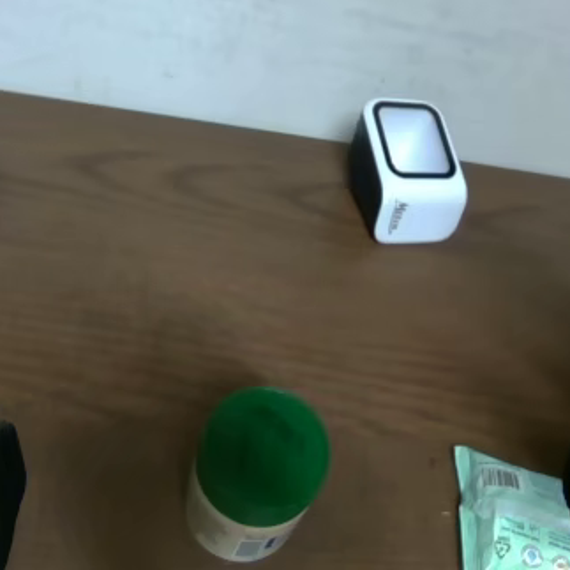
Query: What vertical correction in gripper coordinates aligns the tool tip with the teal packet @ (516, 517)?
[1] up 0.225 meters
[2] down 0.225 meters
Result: [2]
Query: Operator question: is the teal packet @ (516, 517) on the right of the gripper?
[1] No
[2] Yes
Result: [2]
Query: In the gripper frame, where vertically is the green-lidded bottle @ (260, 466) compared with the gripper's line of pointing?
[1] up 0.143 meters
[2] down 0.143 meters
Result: [2]
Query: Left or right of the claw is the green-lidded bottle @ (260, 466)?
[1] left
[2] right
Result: [1]
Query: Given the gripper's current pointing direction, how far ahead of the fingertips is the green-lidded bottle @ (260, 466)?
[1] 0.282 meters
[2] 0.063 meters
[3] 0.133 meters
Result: [3]
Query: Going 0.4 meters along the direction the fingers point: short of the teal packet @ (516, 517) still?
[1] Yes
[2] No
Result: [2]
